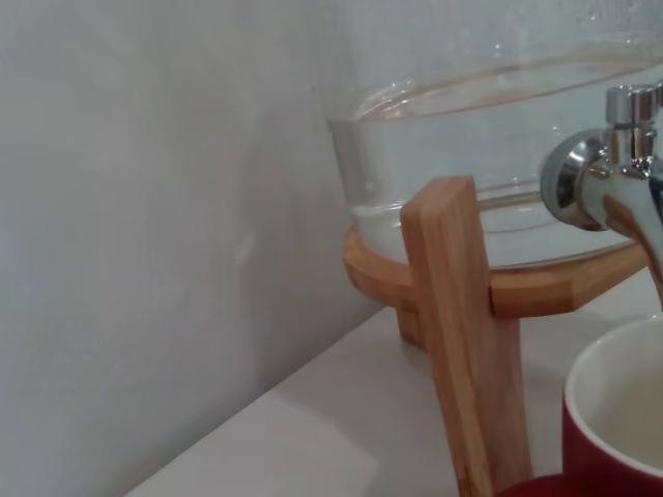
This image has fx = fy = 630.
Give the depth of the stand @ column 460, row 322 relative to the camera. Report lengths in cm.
around 20.4 cm

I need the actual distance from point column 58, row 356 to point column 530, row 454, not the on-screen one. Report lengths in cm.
around 22.7 cm

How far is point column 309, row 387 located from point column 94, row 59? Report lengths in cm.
around 21.5 cm

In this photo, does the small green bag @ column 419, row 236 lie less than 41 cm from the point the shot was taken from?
no small green bag in view

